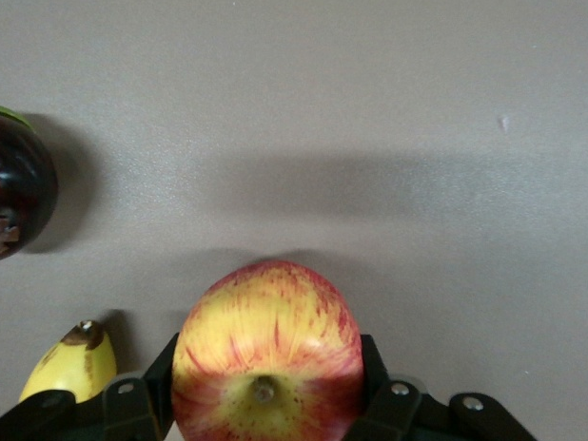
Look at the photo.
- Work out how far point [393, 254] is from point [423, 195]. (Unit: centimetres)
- 3.3cm
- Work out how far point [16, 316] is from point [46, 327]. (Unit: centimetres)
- 1.4cm
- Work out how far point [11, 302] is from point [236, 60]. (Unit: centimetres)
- 15.7cm
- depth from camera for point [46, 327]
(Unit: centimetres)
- 17.8cm
